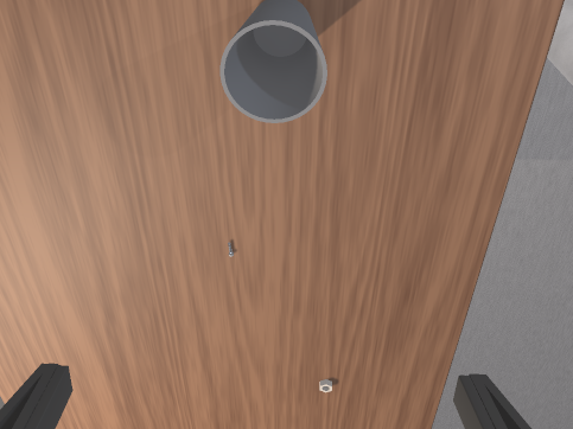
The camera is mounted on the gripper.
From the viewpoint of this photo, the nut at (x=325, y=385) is 0.717 meters away.
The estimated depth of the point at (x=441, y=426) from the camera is 2.308 meters.
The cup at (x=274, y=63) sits 0.443 meters from the camera.
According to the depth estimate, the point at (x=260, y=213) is 0.558 meters from the camera.
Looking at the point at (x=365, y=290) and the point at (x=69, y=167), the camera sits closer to the point at (x=69, y=167).
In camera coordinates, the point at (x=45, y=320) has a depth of 0.679 meters.
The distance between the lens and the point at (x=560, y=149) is 1.491 meters.
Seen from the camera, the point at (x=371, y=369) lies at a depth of 0.704 meters.
